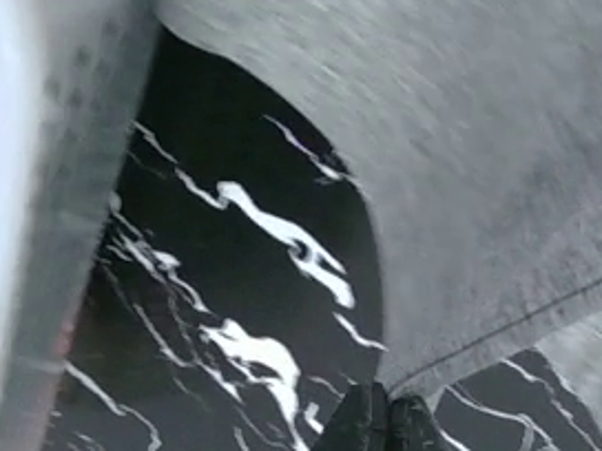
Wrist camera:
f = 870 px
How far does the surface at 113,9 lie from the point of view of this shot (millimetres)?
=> Depth: 183 mm.
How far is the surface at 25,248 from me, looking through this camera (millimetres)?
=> Somewhere near 166 mm.
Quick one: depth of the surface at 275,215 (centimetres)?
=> Around 25.5 cm.
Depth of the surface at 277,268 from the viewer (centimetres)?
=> About 26.5 cm.
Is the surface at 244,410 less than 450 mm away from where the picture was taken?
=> yes
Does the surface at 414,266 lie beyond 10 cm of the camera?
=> yes
